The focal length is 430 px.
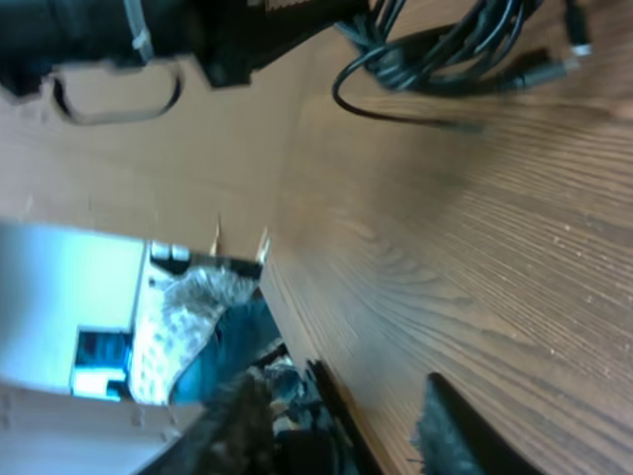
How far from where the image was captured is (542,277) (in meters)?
0.28

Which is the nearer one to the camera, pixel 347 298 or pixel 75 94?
pixel 347 298

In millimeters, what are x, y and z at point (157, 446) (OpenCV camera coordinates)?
(-128, 170, 358)

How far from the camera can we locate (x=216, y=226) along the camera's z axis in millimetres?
916

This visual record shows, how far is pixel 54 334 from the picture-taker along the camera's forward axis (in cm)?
292.9

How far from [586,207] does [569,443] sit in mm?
145

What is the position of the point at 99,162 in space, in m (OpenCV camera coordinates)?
(-0.392, -0.136, 0.810)

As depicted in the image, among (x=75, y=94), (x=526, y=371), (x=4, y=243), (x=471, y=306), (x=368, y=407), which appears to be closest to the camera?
(x=526, y=371)

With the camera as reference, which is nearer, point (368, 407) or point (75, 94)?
point (368, 407)

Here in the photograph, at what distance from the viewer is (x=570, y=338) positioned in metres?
0.25

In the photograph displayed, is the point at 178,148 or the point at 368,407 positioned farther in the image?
the point at 178,148

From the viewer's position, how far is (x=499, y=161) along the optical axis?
13.17 inches

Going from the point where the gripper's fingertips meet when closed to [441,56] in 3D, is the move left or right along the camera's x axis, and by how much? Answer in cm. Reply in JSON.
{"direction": "right", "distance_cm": 6.5}

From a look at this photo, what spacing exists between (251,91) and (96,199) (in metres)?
0.36

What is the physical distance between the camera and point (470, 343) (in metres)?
0.33

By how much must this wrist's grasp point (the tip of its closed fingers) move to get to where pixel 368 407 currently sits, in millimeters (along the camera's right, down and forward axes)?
(49, 149, 365)

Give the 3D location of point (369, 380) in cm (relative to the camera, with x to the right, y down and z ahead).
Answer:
(6.0, 15.7, 46.6)

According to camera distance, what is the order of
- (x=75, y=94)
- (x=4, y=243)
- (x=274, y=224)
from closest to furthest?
(x=75, y=94) < (x=274, y=224) < (x=4, y=243)

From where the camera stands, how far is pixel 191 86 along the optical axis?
83.2 centimetres

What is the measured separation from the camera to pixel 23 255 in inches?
110.02

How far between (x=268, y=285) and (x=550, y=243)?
668 mm

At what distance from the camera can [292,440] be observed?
1.443ft

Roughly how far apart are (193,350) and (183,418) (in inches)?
27.78

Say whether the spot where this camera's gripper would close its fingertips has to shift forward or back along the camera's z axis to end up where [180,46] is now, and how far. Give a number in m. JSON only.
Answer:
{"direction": "forward", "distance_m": 0.137}

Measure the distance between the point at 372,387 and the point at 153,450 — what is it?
217mm

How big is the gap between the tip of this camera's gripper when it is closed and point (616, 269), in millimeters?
217

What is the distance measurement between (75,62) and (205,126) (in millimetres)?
635
